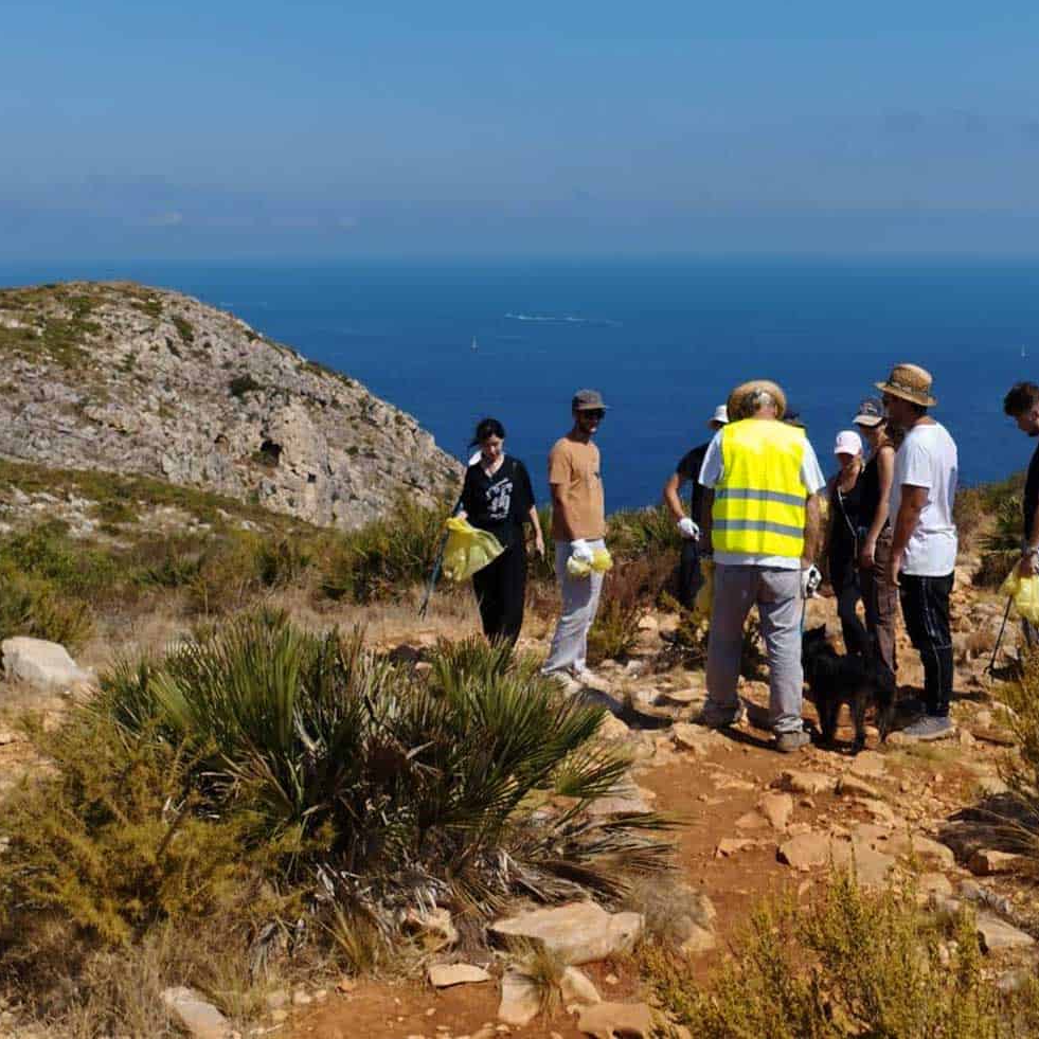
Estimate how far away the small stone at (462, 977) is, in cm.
403.1
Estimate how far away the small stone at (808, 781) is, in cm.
577.0
